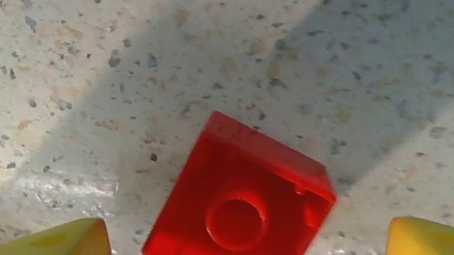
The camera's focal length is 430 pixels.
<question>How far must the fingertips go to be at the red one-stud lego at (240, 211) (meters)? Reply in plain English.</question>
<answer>The separation between the fingertips and the red one-stud lego at (240, 211) measures 0.007 meters.</answer>
